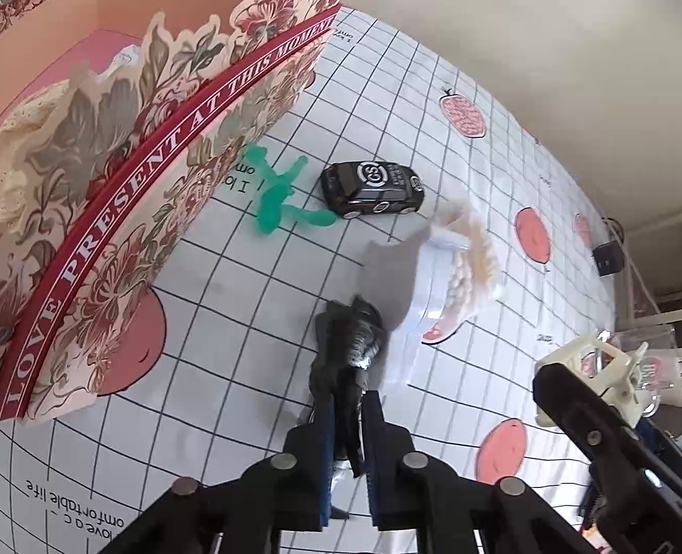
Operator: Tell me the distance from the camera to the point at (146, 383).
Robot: 13.0 centimeters
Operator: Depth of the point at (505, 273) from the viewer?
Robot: 25.1 centimeters
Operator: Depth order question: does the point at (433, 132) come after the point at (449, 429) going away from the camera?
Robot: Yes
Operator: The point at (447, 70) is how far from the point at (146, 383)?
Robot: 42.1 centimeters
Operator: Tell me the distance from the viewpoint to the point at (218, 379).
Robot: 14.6 centimeters
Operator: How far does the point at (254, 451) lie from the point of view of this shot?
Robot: 14.2 centimeters
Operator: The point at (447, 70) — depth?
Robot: 31.2 centimeters
